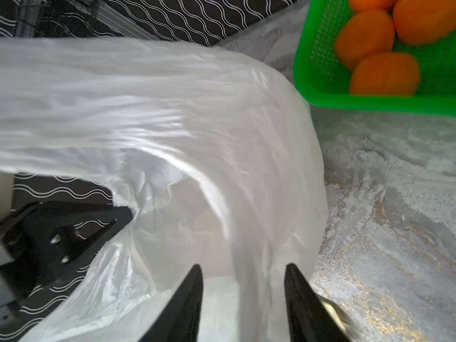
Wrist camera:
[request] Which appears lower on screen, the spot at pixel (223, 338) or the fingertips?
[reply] The spot at pixel (223, 338).
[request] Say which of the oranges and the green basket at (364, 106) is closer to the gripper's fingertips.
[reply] The green basket.
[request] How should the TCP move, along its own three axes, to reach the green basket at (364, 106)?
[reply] 13.6 cm right, 4.8 cm up, 16.4 cm forward.
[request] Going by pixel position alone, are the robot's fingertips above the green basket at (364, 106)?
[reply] No.
